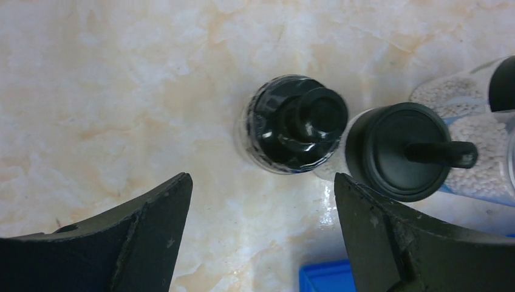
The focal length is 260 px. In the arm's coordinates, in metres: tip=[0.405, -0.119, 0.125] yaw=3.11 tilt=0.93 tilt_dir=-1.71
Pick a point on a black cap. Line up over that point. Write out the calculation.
Black cap: pixel (399, 125)
Spot straight below the gripper: (246, 172)
Error right in the picture ~ 0.083 m
Error up in the picture ~ 0.033 m
Picture right, in the arm's axes = (cos(yaw), sin(yaw)) = (cos(3.11), sin(3.11)) = (-1.000, 0.032)
Picture up, in the arm's axes = (-sin(yaw), cos(yaw)) = (-0.032, -1.000)
Move = error right * picture right + error up * picture up = 0.083 * (-1.000, 0.032) + 0.033 * (-0.032, -1.000) = (-0.084, -0.030) m
Goal = tip + move = (0.405, -0.119) + (-0.084, -0.030) = (0.321, -0.149) m
Length of the move = sqrt((-0.084)**2 + (-0.030)**2) = 0.089 m
Lined up already (within 0.02 m)? 0.089 >= 0.02, so no
